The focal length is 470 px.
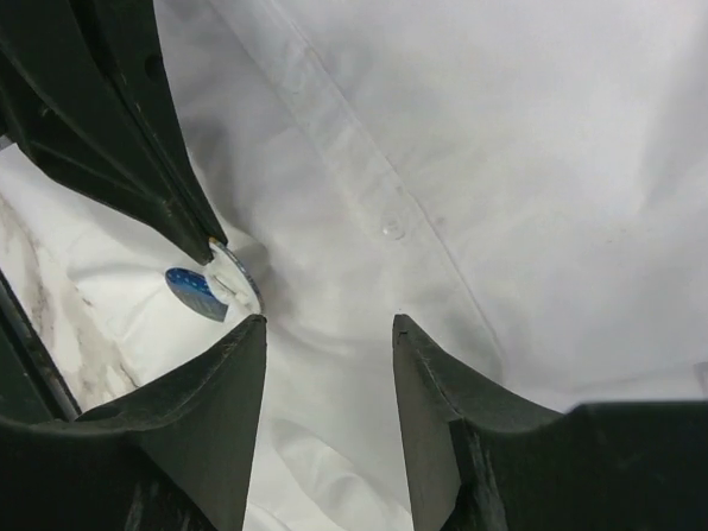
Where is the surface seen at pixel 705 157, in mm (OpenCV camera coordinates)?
(116, -36, 153)

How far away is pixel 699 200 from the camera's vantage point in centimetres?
15.4

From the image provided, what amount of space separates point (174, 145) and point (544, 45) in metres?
0.144

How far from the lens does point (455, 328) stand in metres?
0.196

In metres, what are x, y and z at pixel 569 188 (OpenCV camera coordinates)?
(0.081, -0.029, 0.176)

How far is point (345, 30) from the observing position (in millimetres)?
203

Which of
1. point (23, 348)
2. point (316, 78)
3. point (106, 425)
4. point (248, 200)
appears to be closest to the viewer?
point (106, 425)

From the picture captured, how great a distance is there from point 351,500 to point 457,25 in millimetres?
214

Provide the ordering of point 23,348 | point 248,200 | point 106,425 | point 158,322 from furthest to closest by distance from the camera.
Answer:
1. point 23,348
2. point 158,322
3. point 248,200
4. point 106,425

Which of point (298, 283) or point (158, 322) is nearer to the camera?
point (298, 283)

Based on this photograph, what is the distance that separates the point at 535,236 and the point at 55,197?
257 mm

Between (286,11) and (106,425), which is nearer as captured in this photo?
(106,425)

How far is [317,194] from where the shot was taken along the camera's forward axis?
0.709ft

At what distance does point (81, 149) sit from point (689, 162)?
218 millimetres

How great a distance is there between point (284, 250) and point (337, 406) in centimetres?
7.7

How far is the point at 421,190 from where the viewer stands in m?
0.197

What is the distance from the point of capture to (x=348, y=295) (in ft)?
0.698

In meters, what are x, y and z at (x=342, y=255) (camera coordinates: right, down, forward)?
(-0.005, -0.004, 0.214)

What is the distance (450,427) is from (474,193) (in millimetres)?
137

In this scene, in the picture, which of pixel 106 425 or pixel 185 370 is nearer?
pixel 106 425

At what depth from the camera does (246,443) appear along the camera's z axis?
0.117m

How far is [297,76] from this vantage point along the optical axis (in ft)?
0.702

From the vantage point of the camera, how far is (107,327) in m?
0.307
